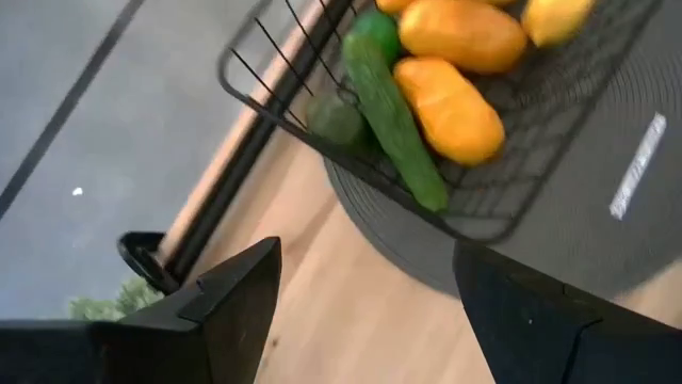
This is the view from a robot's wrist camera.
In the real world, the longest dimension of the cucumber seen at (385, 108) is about 16.5 cm.
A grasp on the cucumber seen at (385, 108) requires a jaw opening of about 3.4 cm.
